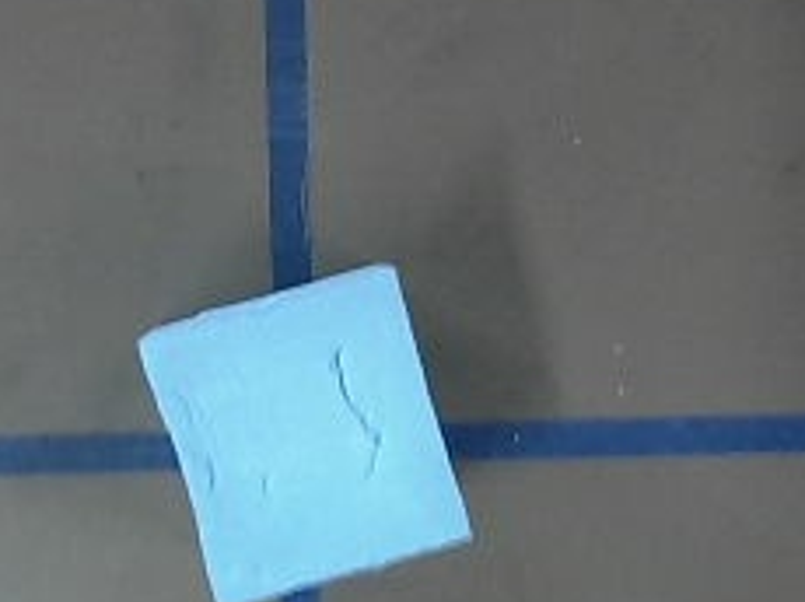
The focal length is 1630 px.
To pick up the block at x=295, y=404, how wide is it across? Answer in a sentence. That'd be about 5.5 centimetres.
